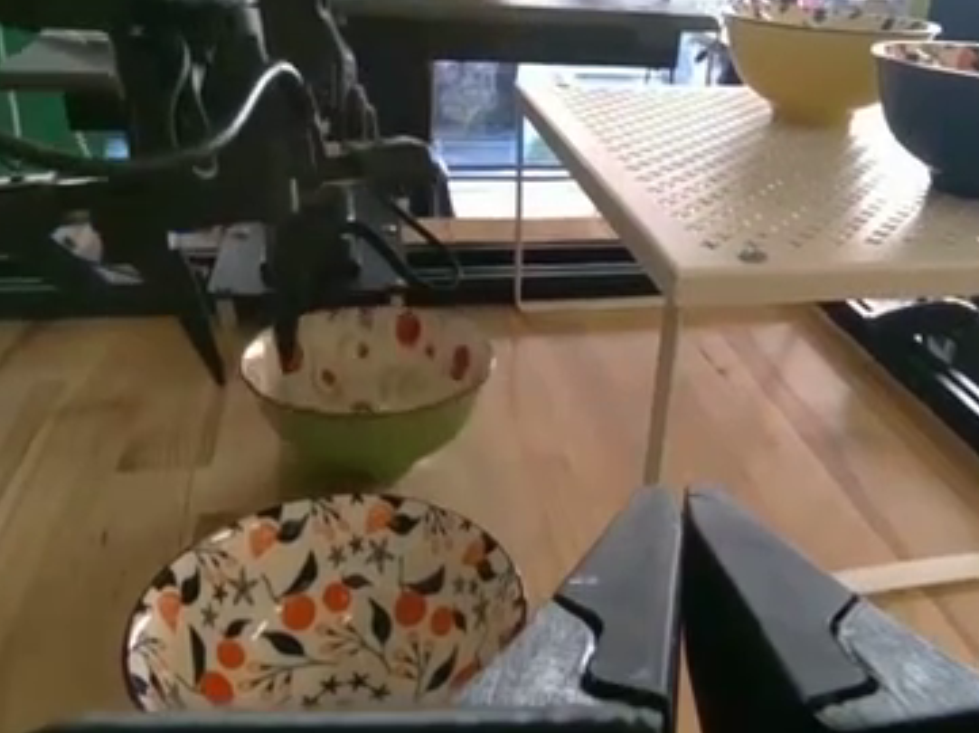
Operator: fingers to the flowered bowl at pixel [343, 604] how far
Robot: 9.9 in
